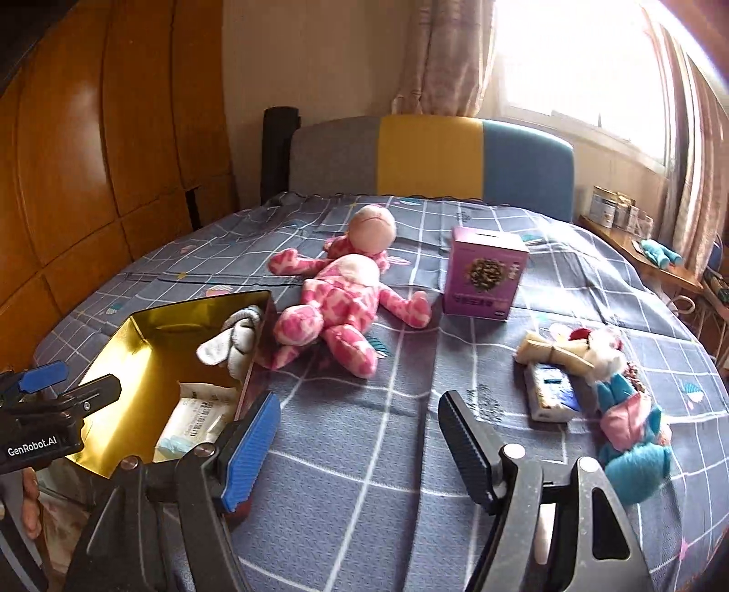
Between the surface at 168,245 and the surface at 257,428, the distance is 971 millimeters.
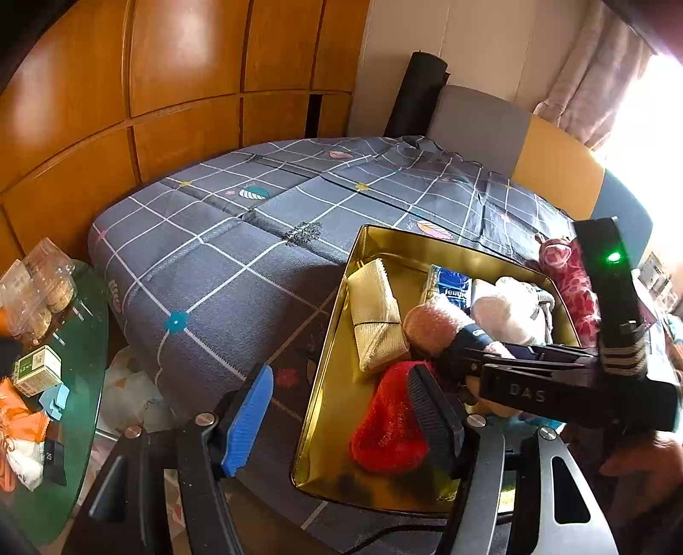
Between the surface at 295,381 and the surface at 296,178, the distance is 422 millimeters.
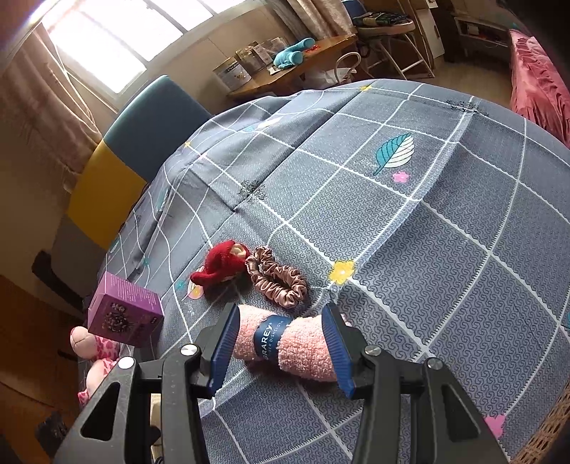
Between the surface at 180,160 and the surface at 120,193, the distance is 428 millimeters.
